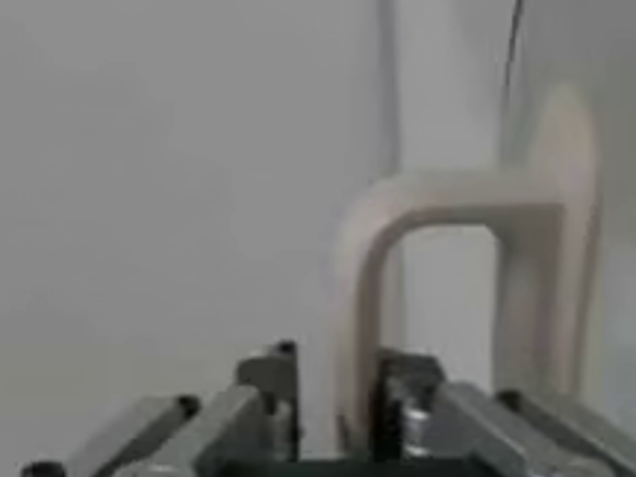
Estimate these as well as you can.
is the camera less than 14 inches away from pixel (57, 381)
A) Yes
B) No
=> B
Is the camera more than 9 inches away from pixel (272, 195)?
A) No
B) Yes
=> B
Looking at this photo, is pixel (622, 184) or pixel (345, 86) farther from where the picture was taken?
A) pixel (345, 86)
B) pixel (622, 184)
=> A
